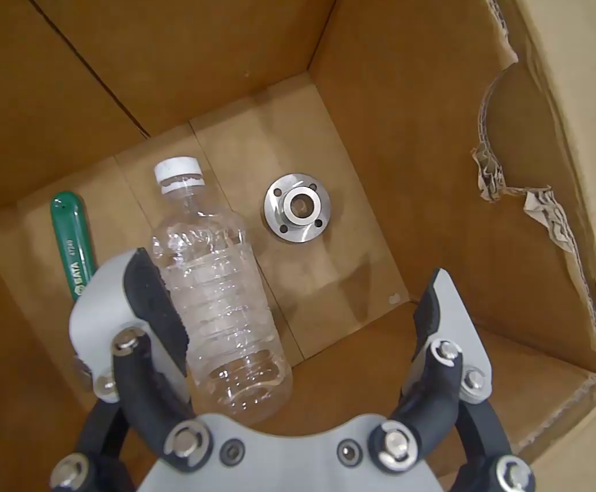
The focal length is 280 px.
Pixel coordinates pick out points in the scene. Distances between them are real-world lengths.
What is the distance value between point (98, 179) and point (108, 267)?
155mm

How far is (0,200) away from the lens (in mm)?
177

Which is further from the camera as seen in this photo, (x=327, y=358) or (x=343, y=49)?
(x=327, y=358)

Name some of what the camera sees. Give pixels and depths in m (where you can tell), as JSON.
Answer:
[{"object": "round metal flange", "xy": [297, 208], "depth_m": 0.239}, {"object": "clear plastic bottle", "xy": [216, 297]}]

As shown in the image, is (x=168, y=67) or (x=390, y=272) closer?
(x=168, y=67)

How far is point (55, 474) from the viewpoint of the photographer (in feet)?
0.193

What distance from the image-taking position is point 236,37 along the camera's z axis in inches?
6.25

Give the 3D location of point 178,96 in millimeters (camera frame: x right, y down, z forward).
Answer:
(-80, -100, 183)

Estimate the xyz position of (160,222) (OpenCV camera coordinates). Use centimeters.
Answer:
(-11.0, -1.9, 21.7)

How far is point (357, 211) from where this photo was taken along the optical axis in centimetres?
24.8

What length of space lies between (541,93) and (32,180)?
0.285 meters

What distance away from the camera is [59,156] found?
0.170 metres

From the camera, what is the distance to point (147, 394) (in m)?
0.066

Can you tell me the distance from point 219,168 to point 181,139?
0.037 m

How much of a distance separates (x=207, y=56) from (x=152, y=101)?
0.149ft

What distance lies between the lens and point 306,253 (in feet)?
0.798

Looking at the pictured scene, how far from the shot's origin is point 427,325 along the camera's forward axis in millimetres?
95

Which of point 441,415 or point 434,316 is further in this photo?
point 434,316
